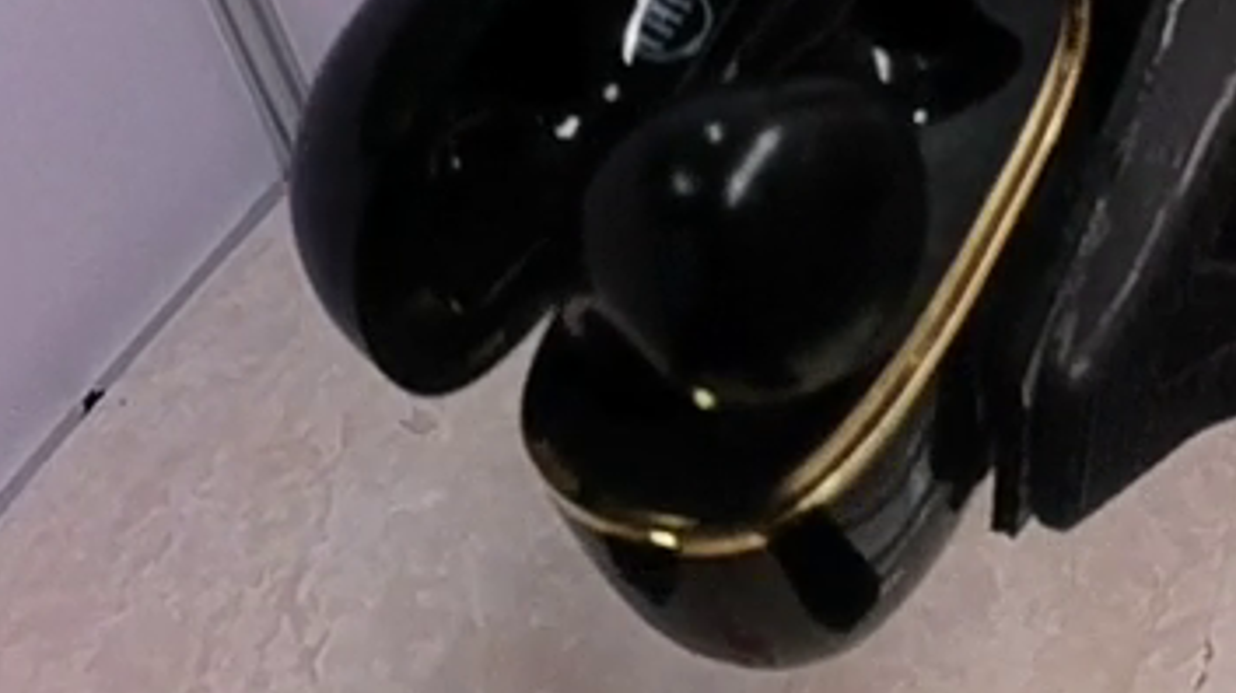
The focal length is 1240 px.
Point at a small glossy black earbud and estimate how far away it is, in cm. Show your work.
Pixel: (758, 218)
Edge pixels: (744, 86), (767, 400)
Apparent size = sqrt((767 - 744)**2 + (400 - 86)**2) = 315 px
True size ~ 1.5 cm
Distance = focal length * true size / apparent size = 1240 * 1.5 / 315 = 5.9 cm
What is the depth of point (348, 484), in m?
0.552
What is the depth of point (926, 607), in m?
0.431
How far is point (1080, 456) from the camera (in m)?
0.078
